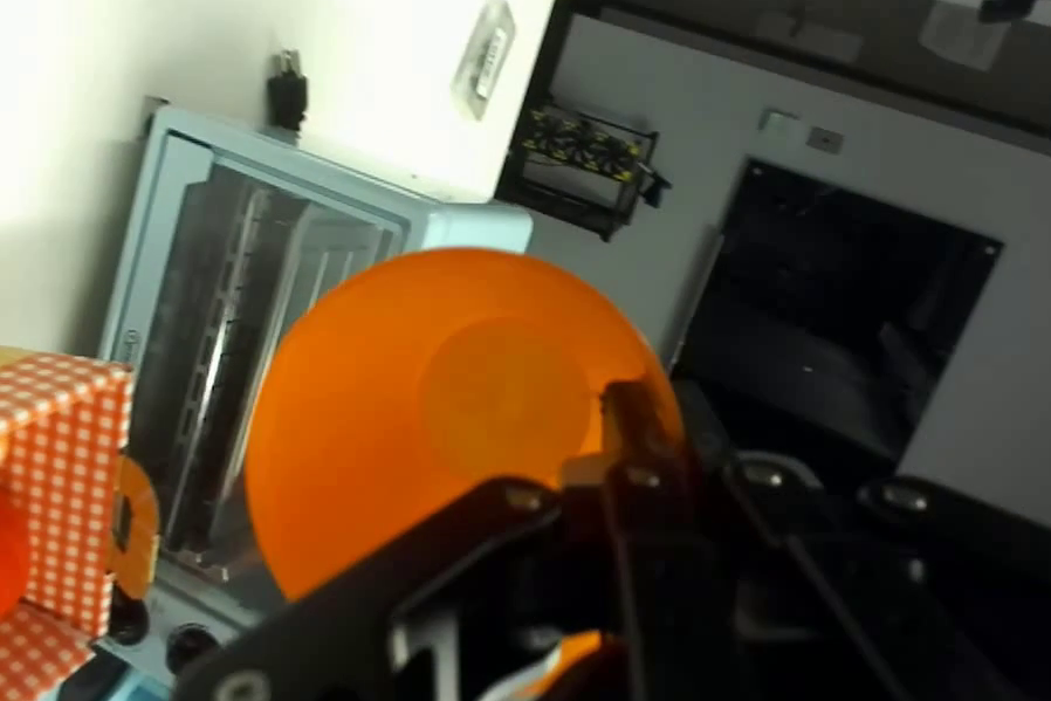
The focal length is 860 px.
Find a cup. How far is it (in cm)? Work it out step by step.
Position in the image: (395, 397)
Endpoints: (246, 470), (616, 309)
Size in pixels = √((616 − 246)² + (470 − 309)²) = 404 px
Actual size ≈ 8.1 cm
Depth = focal length × actual size ÷ size in pixels = 860 × 8.1 ÷ 404 = 17.2 cm
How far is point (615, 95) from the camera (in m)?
3.98
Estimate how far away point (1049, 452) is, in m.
3.42
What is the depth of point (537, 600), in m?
0.12
